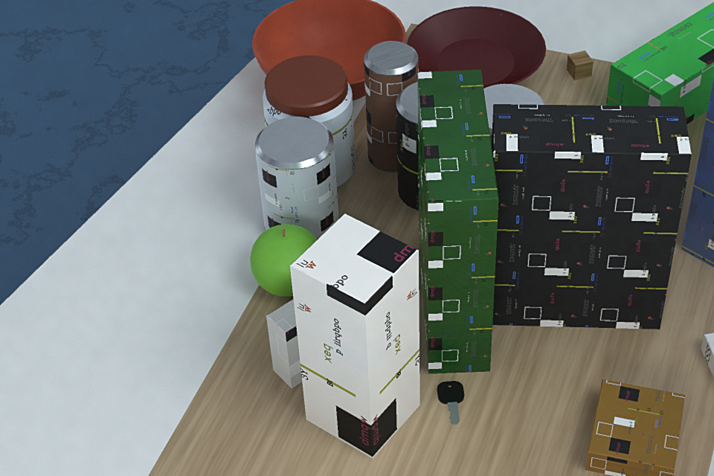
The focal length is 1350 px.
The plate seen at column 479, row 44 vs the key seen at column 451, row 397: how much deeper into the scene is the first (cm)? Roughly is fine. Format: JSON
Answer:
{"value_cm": 35}
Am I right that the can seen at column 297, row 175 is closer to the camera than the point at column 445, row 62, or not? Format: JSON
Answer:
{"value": true}
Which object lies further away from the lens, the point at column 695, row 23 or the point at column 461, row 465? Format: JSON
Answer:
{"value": "point at column 695, row 23"}
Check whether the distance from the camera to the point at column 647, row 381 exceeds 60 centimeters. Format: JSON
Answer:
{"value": true}
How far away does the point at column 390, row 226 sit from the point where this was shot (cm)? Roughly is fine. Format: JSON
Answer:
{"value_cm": 134}
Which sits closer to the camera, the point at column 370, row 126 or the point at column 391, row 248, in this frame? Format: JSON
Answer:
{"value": "point at column 391, row 248"}
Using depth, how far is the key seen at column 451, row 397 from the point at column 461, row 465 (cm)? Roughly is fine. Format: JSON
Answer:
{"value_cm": 7}
